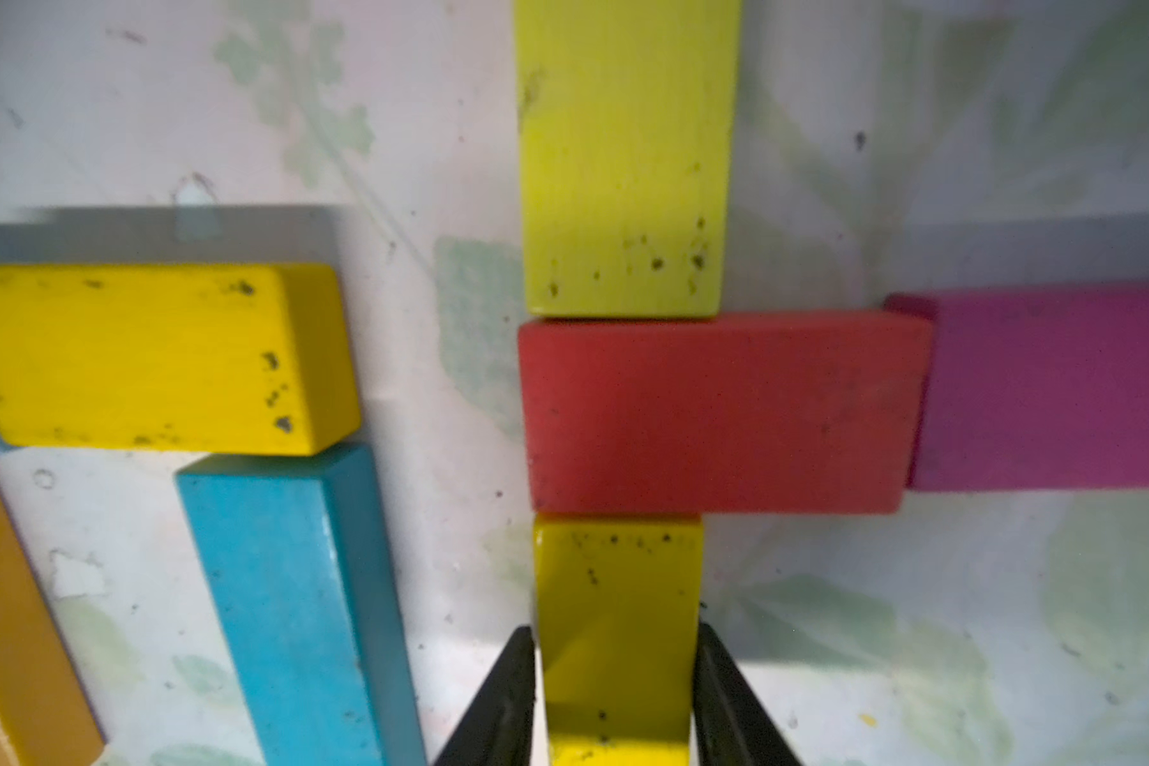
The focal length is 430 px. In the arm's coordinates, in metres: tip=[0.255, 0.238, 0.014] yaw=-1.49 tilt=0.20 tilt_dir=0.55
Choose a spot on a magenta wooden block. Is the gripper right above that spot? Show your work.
Magenta wooden block: at (1063, 388)
Where the gripper would land: (599, 637)
Offset right in the image ≈ 0.068 m
Offset up in the image ≈ 0.060 m
Image right, in the arm's axes = (cos(yaw), sin(yaw)) = (cos(-1.49), sin(-1.49)) = (0.081, -0.997)
Image up, in the arm's axes = (-sin(yaw), cos(yaw)) = (0.997, 0.081)
Move = offset right × image right + offset up × image up = 0.068 × (0.081, -0.997) + 0.060 × (0.997, 0.081) = (0.065, -0.063) m
New position = tip + move = (0.255, 0.238) + (0.065, -0.063) = (0.320, 0.175) m
Distance to move = √(0.065² + (-0.063)²) = 0.091 m
Lined up (within 0.02 m)? 0.091 ≥ 0.02, so no
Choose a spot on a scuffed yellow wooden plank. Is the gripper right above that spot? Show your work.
Scuffed yellow wooden plank: at (615, 583)
Where the gripper would land: (599, 637)
Offset right in the image ≈ 0.004 m
Offset up in the image ≈ 0.024 m
Image right, in the arm's axes = (cos(yaw), sin(yaw)) = (cos(-1.49), sin(-1.49)) = (0.081, -0.997)
Image up, in the arm's axes = (-sin(yaw), cos(yaw)) = (0.997, 0.081)
Move = offset right × image right + offset up × image up = 0.004 × (0.081, -0.997) + 0.024 × (0.997, 0.081) = (0.024, -0.002) m
New position = tip + move = (0.255, 0.238) + (0.024, -0.002) = (0.279, 0.236) m
Distance to move = √(0.024² + (-0.002)²) = 0.024 m
Lined up (within 0.02 m)? 0.024 ≥ 0.02, so no
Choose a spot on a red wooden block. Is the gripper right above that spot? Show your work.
Red wooden block: at (719, 415)
Where the gripper would land: (599, 637)
Offset right in the image ≈ 0.019 m
Offset up in the image ≈ 0.054 m
Image right, in the arm's axes = (cos(yaw), sin(yaw)) = (cos(-1.49), sin(-1.49)) = (0.081, -0.997)
Image up, in the arm's axes = (-sin(yaw), cos(yaw)) = (0.997, 0.081)
Move = offset right × image right + offset up × image up = 0.019 × (0.081, -0.997) + 0.054 × (0.997, 0.081) = (0.055, -0.015) m
New position = tip + move = (0.255, 0.238) + (0.055, -0.015) = (0.310, 0.223) m
Distance to move = √(0.055² + (-0.015)²) = 0.057 m
Lined up (within 0.02 m)? 0.057 ≥ 0.02, so no
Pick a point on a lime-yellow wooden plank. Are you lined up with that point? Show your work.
Lime-yellow wooden plank: at (623, 153)
Where the gripper would land: (599, 637)
Offset right in the image ≈ 0.004 m
Offset up in the image ≈ 0.088 m
Image right, in the arm's axes = (cos(yaw), sin(yaw)) = (cos(-1.49), sin(-1.49)) = (0.081, -0.997)
Image up, in the arm's axes = (-sin(yaw), cos(yaw)) = (0.997, 0.081)
Move = offset right × image right + offset up × image up = 0.004 × (0.081, -0.997) + 0.088 × (0.997, 0.081) = (0.088, 0.003) m
New position = tip + move = (0.255, 0.238) + (0.088, 0.003) = (0.343, 0.241) m
Distance to move = √(0.088² + 0.003²) = 0.088 m
Lined up (within 0.02 m)? 0.088 ≥ 0.02, so no
